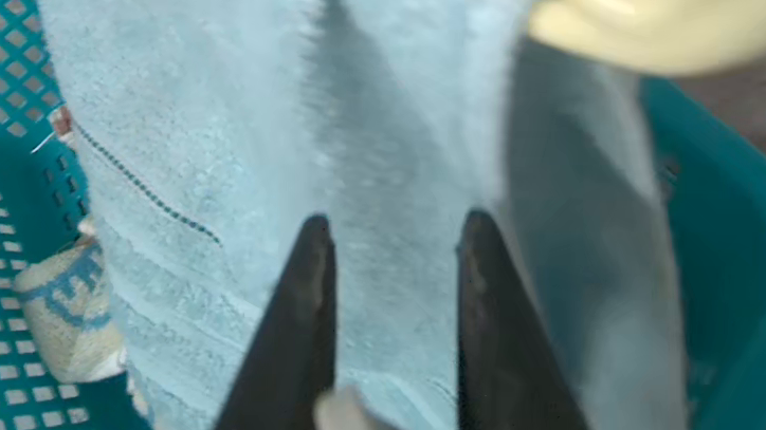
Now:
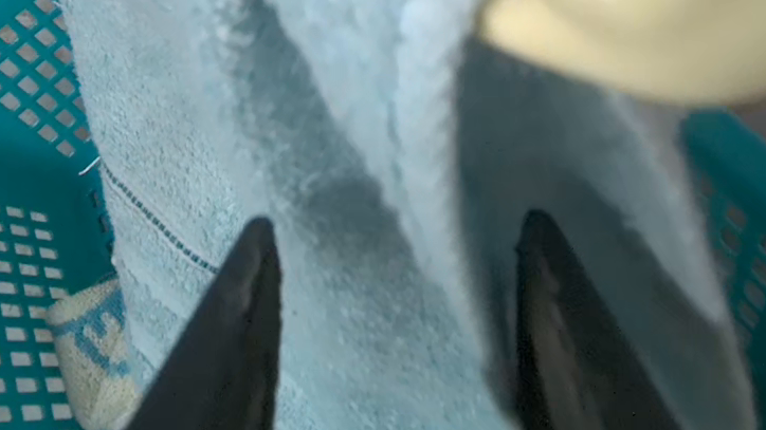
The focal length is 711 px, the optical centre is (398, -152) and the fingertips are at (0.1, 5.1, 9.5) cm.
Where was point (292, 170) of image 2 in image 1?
[334, 131]
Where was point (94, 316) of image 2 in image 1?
[63, 280]
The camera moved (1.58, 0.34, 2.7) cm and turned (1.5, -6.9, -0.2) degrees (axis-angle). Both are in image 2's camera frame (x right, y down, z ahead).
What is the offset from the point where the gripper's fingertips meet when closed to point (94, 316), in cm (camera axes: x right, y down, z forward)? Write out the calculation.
Match in image 1: (63, 280)
Lens distortion: small
With the camera's turn undone = (63, 280) rotated by (-1.5, 6.9, 0.2) degrees = (157, 283)
Shift in x = 157 - 94 = 63 px
Pixels from centre = 157 - 398 = -241 px
Depth = (focal length · move right - pixels from centre · move ahead) / shift = (711 · 1.58 - (-241) · 2.7) / 63 = (1123.38 - (-650.7)) / 63 = 1774.08 / 63 = 28.2 cm
Right of the camera ≈ -12.0 cm
Down from the camera ≈ 17.4 cm
From the fingertips = (right, down, depth) - fingertips = (-12.0, 17.4, 28.2) - (0.1, 5.1, 9.5) = (-12.1, 12.3, 18.7) cm
Between the fingers? no
